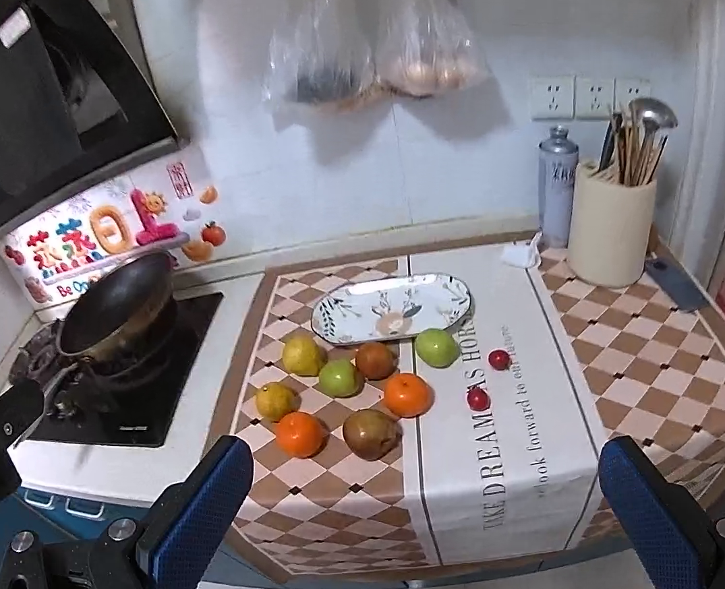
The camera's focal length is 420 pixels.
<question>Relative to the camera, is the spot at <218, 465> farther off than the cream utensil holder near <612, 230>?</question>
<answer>no</answer>
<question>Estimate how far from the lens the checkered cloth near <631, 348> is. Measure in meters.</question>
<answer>It's 0.534 meters away.</answer>
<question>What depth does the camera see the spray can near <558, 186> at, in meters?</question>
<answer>I'd estimate 0.693 meters.</answer>
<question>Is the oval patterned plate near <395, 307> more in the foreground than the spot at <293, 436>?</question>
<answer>no</answer>
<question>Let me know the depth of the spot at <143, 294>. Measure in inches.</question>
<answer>The spot at <143, 294> sits about 32.2 inches away.</answer>
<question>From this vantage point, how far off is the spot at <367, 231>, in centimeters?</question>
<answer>The depth is 88.1 centimeters.</answer>
